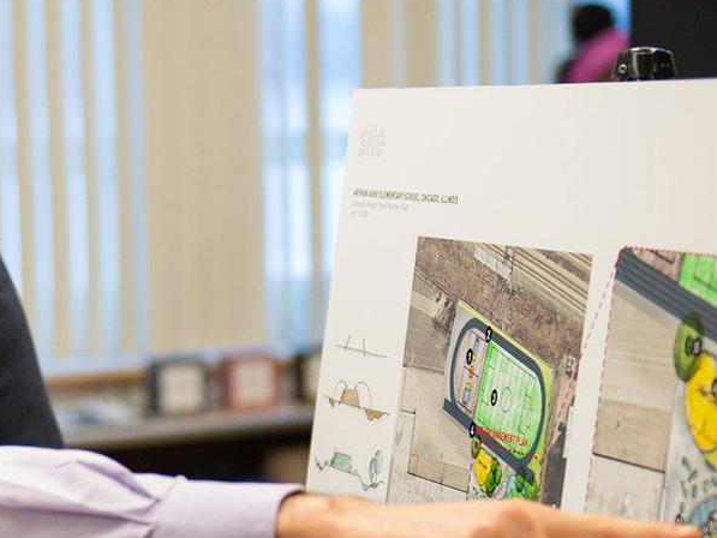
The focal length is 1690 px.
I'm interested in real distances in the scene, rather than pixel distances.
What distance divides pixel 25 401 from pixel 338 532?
898mm

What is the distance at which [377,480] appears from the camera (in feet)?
4.86

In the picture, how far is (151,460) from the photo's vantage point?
17.5 feet

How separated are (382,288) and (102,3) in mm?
3939

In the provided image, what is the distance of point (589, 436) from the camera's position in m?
1.24

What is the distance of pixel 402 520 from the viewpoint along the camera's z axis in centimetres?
94

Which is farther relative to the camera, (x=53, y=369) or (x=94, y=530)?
(x=53, y=369)

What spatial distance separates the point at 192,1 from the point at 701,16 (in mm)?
2815

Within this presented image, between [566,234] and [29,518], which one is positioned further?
[566,234]

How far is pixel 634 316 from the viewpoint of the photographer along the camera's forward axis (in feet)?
3.98

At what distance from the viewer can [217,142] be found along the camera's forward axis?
547 cm

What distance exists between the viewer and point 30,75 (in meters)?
5.12

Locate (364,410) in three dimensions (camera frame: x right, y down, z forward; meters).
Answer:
(0.01, 0.13, 1.51)

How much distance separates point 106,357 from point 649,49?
4240 millimetres

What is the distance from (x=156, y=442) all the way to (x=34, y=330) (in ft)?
1.71

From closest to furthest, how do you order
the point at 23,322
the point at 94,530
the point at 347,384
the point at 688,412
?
the point at 94,530
the point at 688,412
the point at 347,384
the point at 23,322

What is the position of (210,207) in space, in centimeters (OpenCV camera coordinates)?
(-48, -20, 547)

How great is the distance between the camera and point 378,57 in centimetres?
570

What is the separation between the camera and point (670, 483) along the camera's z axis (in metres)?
1.17

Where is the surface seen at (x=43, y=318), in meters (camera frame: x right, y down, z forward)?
(-0.97, 0.15, 5.14)

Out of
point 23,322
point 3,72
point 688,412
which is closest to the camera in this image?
point 688,412

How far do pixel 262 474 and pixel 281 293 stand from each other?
61 centimetres

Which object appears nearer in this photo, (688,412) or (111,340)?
(688,412)
